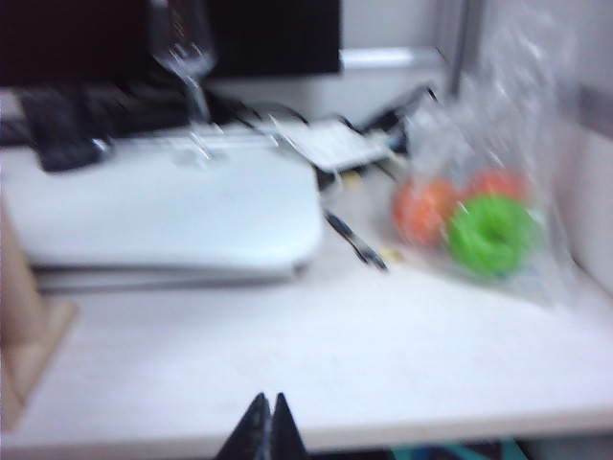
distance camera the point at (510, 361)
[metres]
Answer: 0.323 metres
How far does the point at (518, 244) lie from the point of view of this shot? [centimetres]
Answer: 37.0 centimetres
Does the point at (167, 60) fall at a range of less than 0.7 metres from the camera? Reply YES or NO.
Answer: YES
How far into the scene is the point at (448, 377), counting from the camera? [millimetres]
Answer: 311 millimetres
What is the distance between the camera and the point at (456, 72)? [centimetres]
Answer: 68.4 centimetres
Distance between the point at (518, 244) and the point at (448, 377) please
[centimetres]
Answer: 13.4 centimetres
